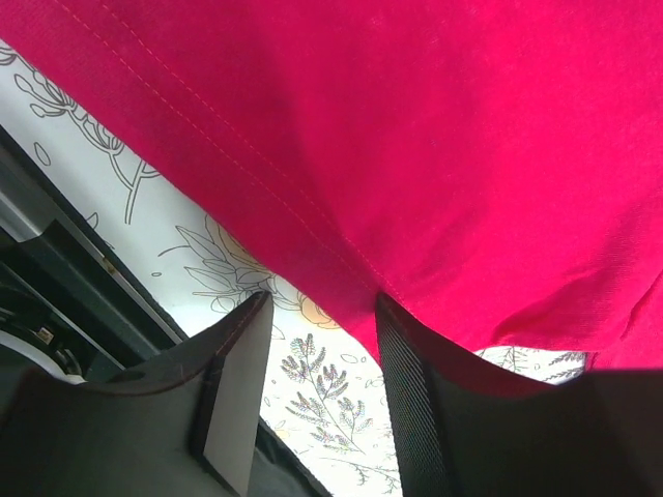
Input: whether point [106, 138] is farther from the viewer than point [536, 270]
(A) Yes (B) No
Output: (B)
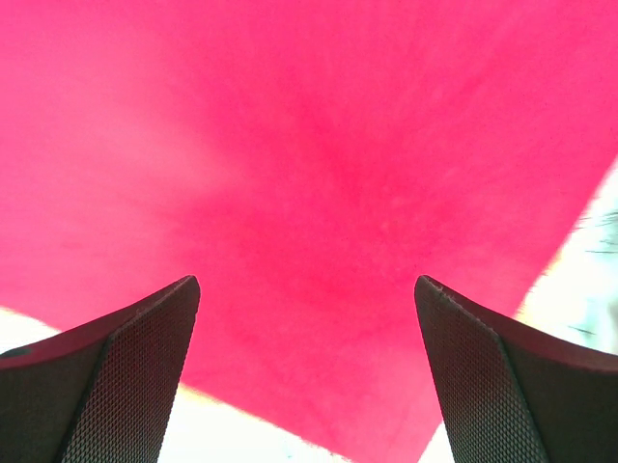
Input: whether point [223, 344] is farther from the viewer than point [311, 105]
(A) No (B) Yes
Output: (B)
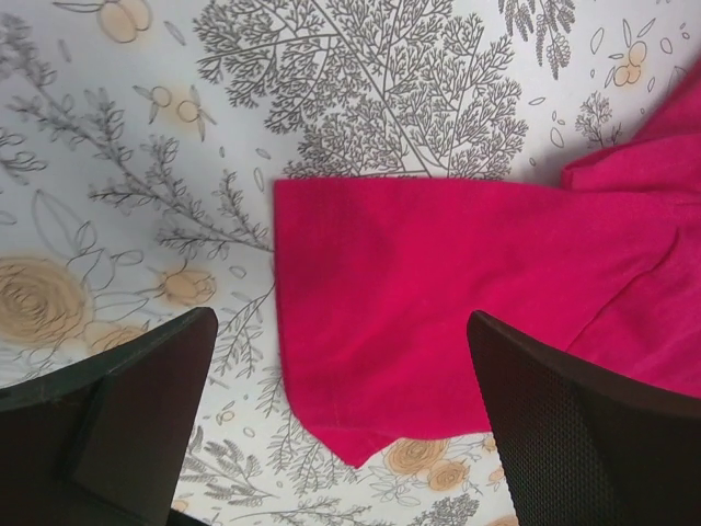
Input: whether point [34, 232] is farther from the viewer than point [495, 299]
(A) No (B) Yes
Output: (A)
